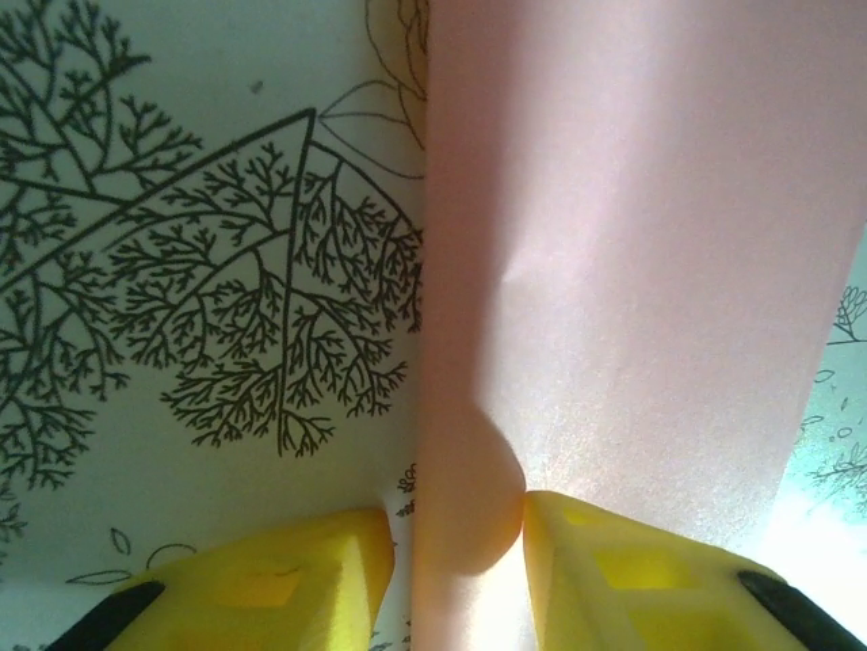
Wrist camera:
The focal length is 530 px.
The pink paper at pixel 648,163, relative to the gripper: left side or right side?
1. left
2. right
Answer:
2
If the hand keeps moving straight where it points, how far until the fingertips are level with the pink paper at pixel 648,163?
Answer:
0.012 meters.
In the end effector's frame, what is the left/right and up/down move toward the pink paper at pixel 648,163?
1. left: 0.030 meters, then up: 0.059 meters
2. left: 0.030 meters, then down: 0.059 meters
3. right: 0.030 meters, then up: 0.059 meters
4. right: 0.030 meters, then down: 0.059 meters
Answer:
3
